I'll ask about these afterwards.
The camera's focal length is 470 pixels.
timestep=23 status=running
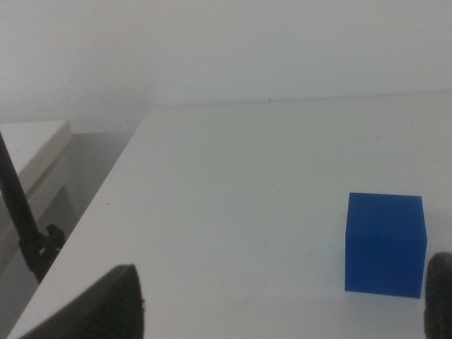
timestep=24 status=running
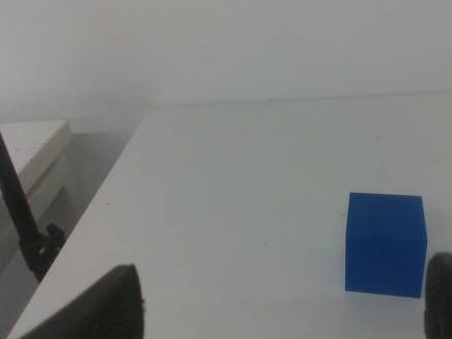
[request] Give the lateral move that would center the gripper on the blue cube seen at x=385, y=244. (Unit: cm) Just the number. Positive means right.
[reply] +6.9
